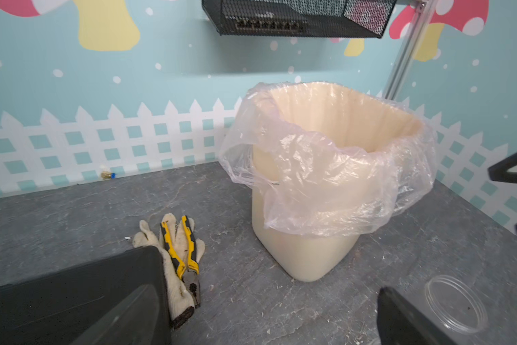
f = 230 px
What's the depth of the bin seen at (x=332, y=156) in this frame, in centimeters? Return JSON.
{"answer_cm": 21.8}
Where does the bin seen at (x=332, y=156) sit, left or right, with respect to the gripper? Return JSON.
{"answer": "right"}
